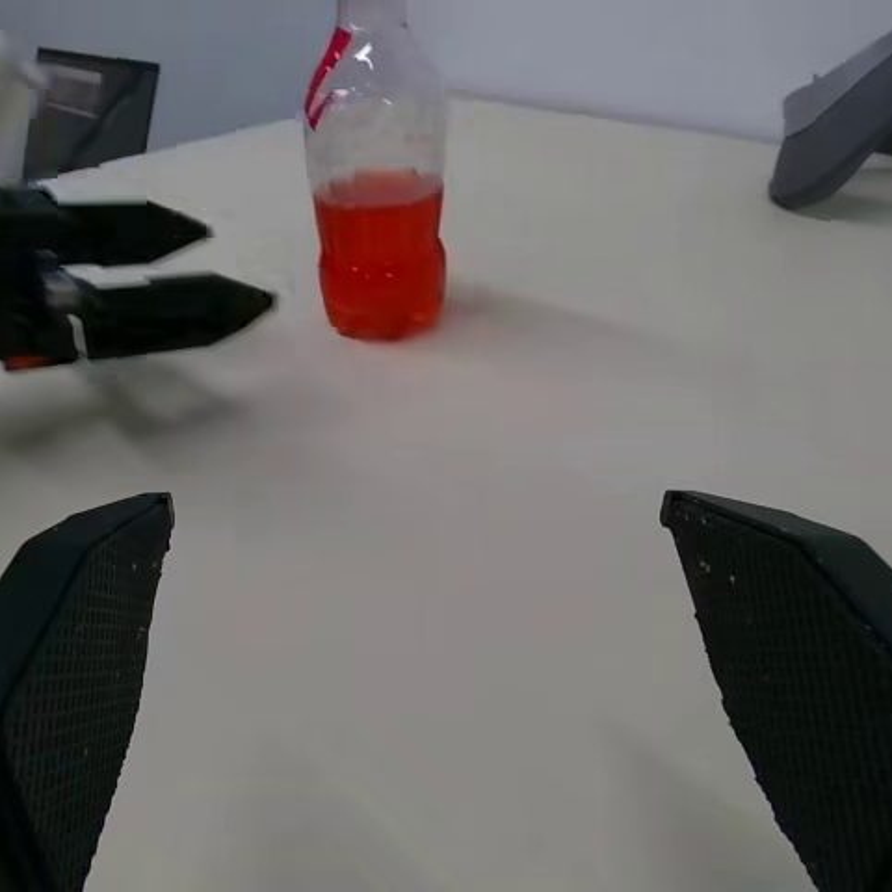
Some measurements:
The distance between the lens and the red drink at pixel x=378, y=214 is 0.311 m.
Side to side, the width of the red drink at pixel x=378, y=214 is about 0.057 m.
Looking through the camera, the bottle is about 0.291 m away.
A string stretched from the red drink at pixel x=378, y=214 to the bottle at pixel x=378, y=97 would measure 0.045 m.
